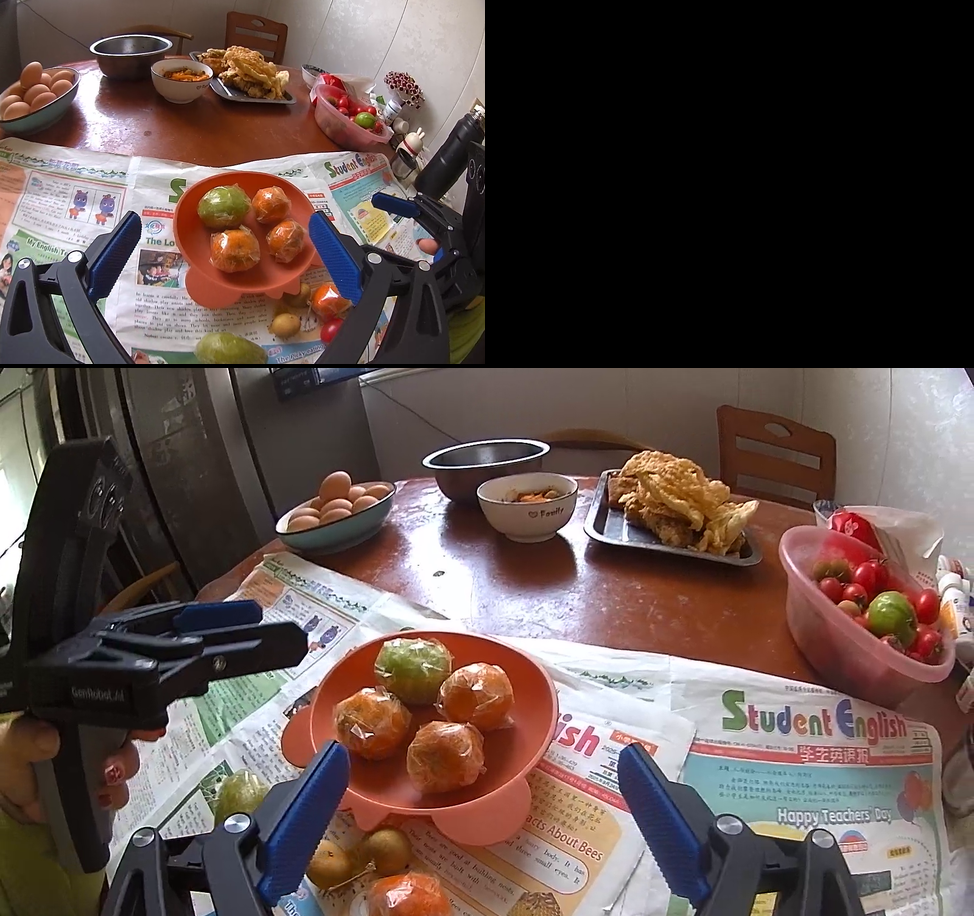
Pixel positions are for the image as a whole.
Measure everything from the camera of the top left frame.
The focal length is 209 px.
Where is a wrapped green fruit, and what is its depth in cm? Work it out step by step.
Position in the image: (224, 207)
Endpoints: (203, 223), (245, 193)
Size in the image = sqrt((245 - 203)^2 + (223 - 193)^2) = 52 px
Actual size ≈ 5.0 cm
Distance = focal length * actual size / size in the image = 209 * 5.0 / 52 = 20.1 cm
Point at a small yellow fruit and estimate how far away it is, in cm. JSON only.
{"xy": [287, 326], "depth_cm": 13.0}
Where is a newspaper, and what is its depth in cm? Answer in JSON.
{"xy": [55, 212], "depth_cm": 16.9}
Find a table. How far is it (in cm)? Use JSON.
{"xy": [190, 124], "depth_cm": 33.4}
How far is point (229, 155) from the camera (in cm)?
30.3
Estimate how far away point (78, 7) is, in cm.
63.0
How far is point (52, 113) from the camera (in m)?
0.231
